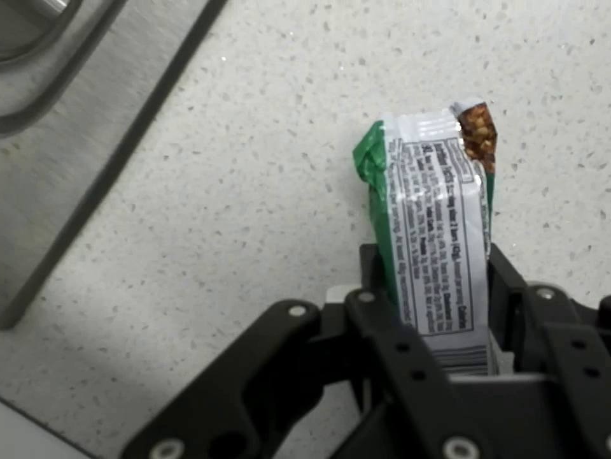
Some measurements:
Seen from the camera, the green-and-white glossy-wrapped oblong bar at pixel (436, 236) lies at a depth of 14.3 cm.
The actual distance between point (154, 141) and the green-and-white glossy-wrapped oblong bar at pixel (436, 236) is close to 12.6 cm.
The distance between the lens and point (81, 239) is 22.0 cm.
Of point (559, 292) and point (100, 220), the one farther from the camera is point (100, 220).
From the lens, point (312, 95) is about 18.8 cm away.
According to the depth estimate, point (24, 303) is 23.3 cm from the camera.
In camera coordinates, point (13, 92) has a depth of 21.0 cm.
